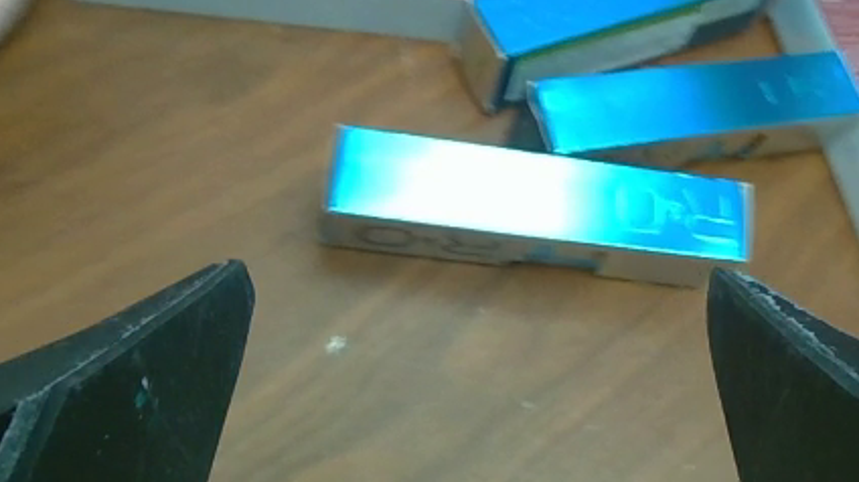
**Question:** Which half of the photo would a careless crop have to discard to lose the blue carton at column 635, row 9, right or left?
A. right
B. left
**Answer:** A.

**Question:** Which image half, right or left, should the arm drop a lid in so it shares a side with the blue carton at column 635, row 9?
A. right
B. left
**Answer:** A.

